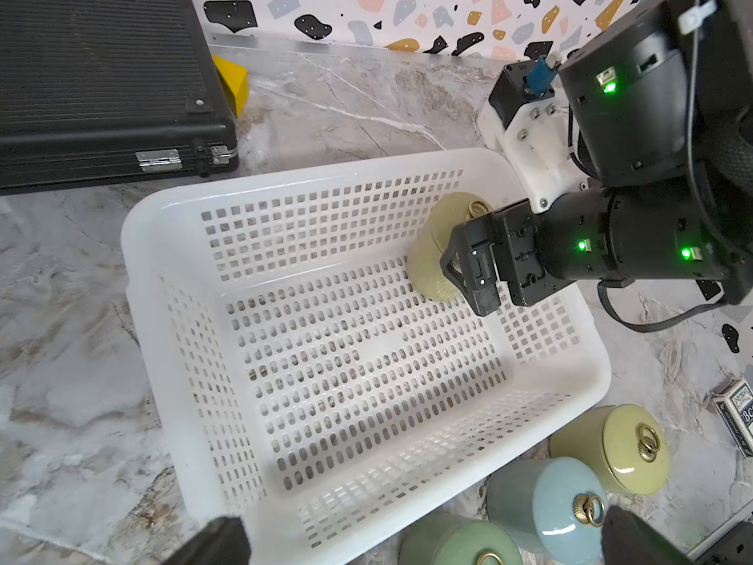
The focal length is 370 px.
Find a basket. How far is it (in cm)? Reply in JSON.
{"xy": [345, 399], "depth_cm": 35.8}
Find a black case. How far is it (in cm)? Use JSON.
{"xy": [62, 85], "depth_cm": 30.2}
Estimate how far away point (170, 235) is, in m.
0.269
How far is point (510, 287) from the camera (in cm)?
26.3
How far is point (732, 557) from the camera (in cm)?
45.2
